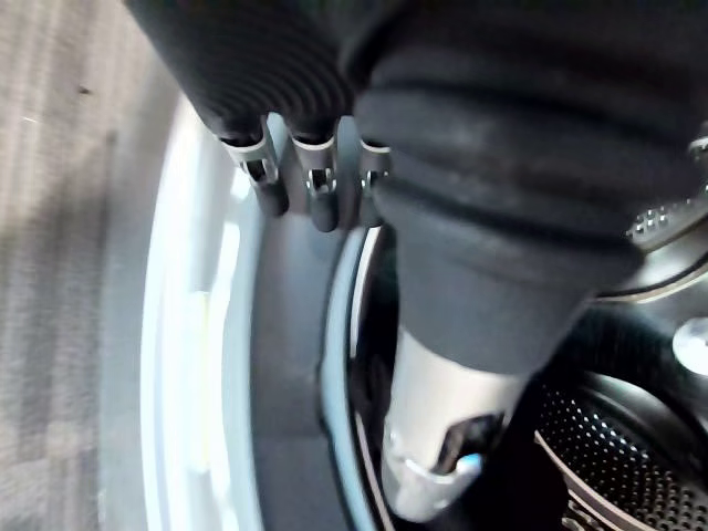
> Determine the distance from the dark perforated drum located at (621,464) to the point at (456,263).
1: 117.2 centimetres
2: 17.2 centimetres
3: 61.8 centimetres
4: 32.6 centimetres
3
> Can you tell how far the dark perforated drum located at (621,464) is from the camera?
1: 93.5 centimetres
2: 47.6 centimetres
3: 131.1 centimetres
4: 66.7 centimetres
2
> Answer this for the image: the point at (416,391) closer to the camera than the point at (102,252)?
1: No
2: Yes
2
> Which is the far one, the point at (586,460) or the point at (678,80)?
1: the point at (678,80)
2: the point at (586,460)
2
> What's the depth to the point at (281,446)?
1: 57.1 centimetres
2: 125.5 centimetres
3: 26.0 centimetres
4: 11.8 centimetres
4
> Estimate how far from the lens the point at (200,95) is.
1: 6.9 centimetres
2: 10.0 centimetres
1
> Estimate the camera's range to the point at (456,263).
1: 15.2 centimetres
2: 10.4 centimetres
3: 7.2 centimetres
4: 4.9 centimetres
4
